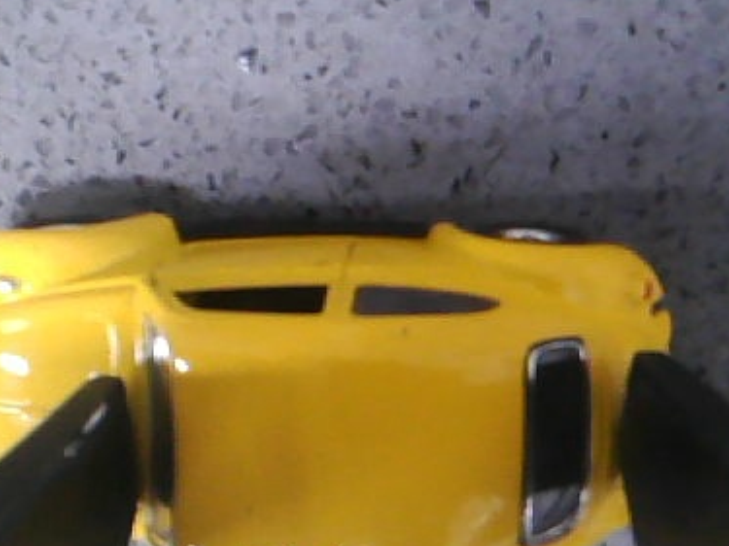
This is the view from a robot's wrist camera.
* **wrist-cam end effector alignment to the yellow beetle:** 0.4 cm to the left, then 0.7 cm up
